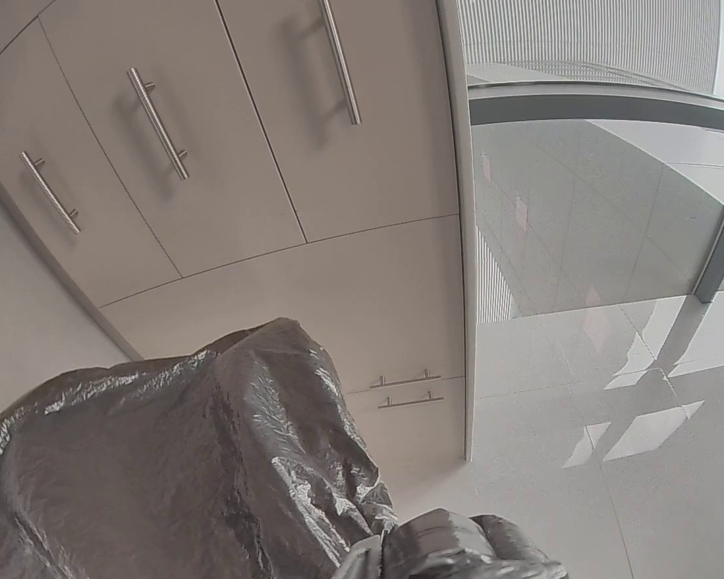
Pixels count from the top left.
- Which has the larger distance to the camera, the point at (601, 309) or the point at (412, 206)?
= point at (601, 309)
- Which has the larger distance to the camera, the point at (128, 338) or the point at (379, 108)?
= point at (128, 338)
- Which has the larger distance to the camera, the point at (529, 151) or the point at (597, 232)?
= point at (597, 232)
